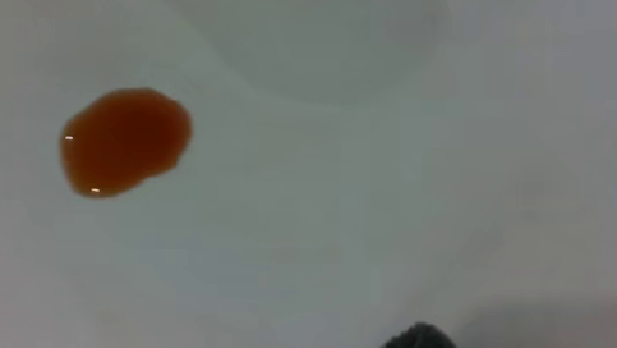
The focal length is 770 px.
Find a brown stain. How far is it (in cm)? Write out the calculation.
Pixel: (128, 138)
Edges: (64, 167), (184, 110)
Size in pixels = √((184 − 64)² + (167 − 110)²) = 133 px
Real size ≈ 4.0 cm
Depth = focal length × real size / size in pixels = 770 × 4.0 / 133 = 23.2 cm
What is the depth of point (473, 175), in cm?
23.2
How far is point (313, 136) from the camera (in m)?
0.236
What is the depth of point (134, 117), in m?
0.237
